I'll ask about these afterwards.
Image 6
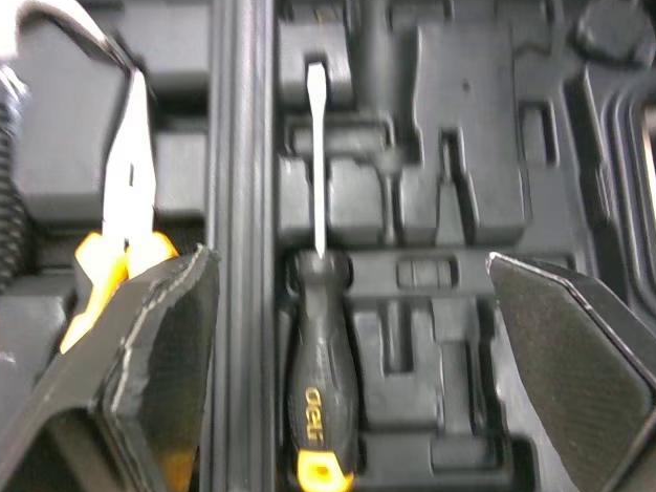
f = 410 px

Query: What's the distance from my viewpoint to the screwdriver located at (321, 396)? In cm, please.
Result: 13.4
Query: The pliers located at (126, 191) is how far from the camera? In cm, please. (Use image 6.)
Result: 14.9
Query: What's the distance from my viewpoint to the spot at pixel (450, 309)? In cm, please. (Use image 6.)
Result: 15.4
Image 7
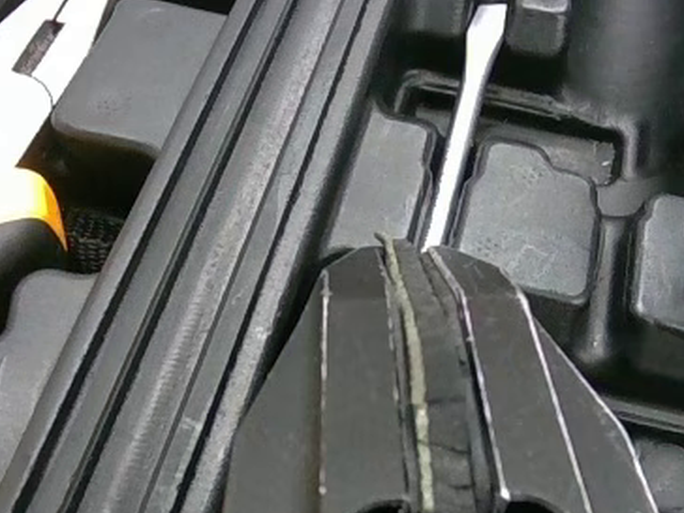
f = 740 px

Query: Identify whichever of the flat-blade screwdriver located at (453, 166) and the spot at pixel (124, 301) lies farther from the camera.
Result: flat-blade screwdriver located at (453, 166)
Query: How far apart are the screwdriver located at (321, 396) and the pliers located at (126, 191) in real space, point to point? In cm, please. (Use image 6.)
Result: 10.0
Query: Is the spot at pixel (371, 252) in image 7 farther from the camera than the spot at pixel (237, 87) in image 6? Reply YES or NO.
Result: NO
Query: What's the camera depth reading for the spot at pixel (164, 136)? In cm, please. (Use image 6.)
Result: 15.7
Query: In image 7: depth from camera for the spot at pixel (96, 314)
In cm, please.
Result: 8.9
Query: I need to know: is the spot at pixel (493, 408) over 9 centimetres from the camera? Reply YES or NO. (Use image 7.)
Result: NO
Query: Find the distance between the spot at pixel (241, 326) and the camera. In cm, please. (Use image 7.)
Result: 8.9
